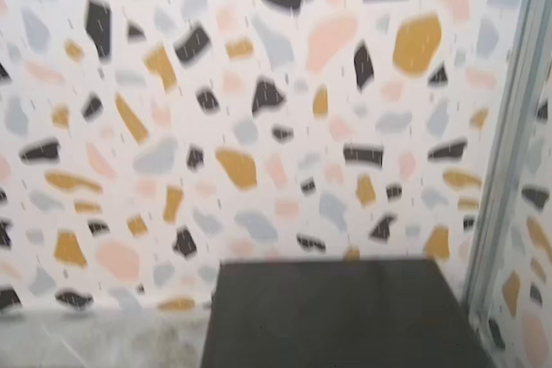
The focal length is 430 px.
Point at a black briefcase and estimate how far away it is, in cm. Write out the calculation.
Pixel: (338, 342)
Opposite edges: (200, 366), (490, 362)
Size in the image = √((490 - 200)² + (366 - 362)²) = 290 px
Real size ≈ 28.5 cm
Depth = focal length × real size / size in the image = 430 × 28.5 / 290 = 42.3 cm
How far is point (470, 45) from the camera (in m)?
0.519
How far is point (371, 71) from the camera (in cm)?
52.0
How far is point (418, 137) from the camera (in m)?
0.559
